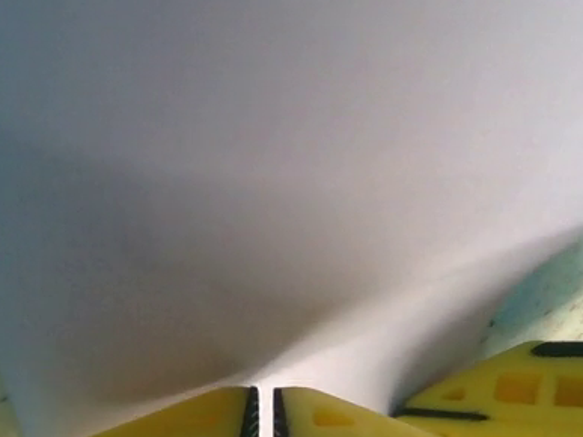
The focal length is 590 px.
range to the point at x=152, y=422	7.5 centimeters.
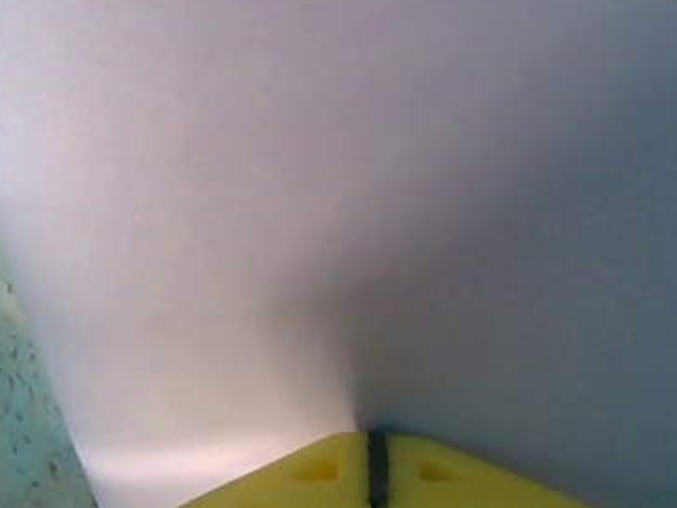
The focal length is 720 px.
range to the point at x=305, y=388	9.8 centimeters.
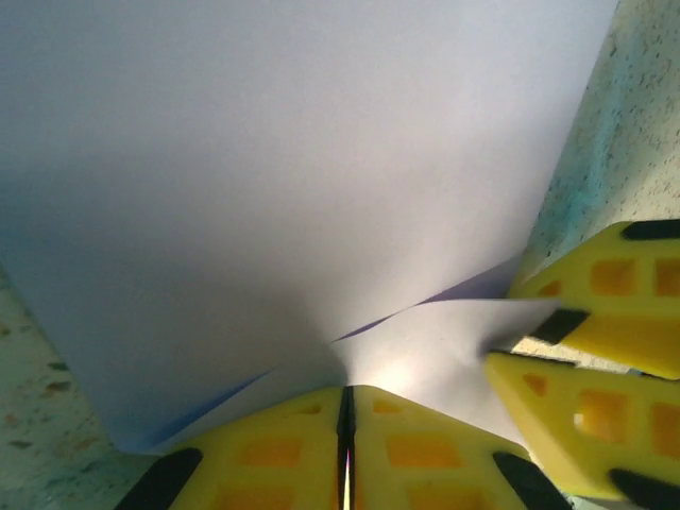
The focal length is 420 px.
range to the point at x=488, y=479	5.5 centimeters.
